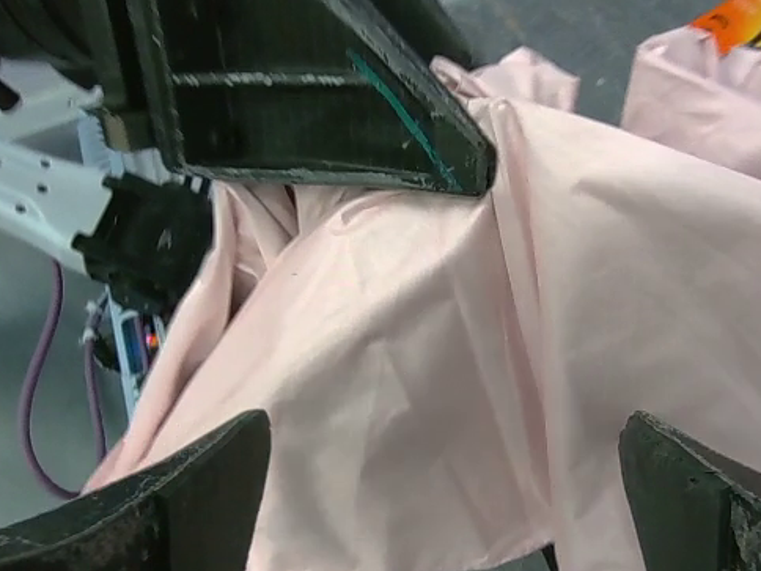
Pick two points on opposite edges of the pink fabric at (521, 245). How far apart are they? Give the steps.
Actual span: about 13.7 cm
Edge pixels: (519, 52), (525, 551)
Span in the image = sqrt((525 - 519)^2 + (551 - 52)^2) = 499 px
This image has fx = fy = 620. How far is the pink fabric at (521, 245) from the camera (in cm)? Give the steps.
Distance from the camera = focal length * actual span / span in the image = 620 * 13.7 / 499 = 17.0 cm
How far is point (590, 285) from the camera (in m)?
0.14
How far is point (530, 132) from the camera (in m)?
0.14
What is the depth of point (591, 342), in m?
0.14
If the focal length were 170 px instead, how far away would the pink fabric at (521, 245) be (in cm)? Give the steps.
Distance from the camera = focal length * actual span / span in the image = 170 * 13.7 / 499 = 4.7 cm
